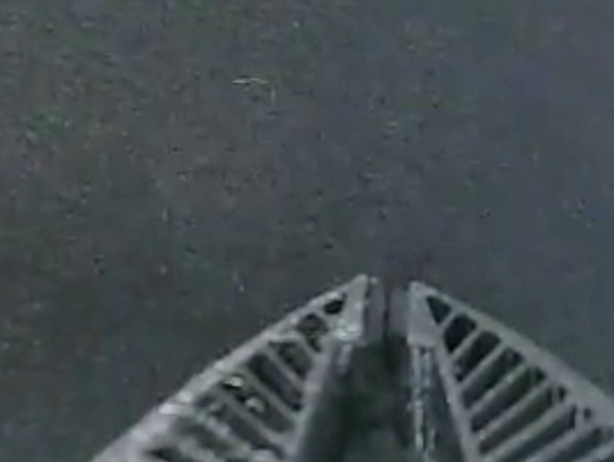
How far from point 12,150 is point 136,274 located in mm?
54

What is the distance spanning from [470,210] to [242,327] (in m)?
0.081

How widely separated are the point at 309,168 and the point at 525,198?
0.222 feet

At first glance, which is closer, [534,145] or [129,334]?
[129,334]

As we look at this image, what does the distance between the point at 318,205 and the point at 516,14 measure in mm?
123

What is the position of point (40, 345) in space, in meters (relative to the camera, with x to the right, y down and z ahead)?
(-0.063, 0.027, 0.268)

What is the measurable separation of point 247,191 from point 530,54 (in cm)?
12.3

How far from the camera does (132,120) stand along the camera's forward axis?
0.316 m

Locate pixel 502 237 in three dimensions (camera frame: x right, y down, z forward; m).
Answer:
(0.058, 0.002, 0.309)

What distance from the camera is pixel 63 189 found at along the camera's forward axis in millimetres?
298

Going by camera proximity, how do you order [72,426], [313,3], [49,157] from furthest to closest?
[313,3]
[49,157]
[72,426]

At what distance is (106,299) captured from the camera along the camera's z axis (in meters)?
0.278

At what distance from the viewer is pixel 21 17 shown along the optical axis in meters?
0.337

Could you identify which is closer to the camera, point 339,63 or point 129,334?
point 129,334

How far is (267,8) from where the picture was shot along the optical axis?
35.5 centimetres

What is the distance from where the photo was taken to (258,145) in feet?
1.038

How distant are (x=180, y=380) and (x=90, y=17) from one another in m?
0.136

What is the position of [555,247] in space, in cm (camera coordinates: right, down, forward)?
(7.4, 0.5, 30.9)

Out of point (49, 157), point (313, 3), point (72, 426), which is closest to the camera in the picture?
point (72, 426)

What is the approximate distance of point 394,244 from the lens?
0.301m

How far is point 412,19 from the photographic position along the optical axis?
1.193ft

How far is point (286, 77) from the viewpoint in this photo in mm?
336

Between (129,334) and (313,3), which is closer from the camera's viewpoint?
(129,334)
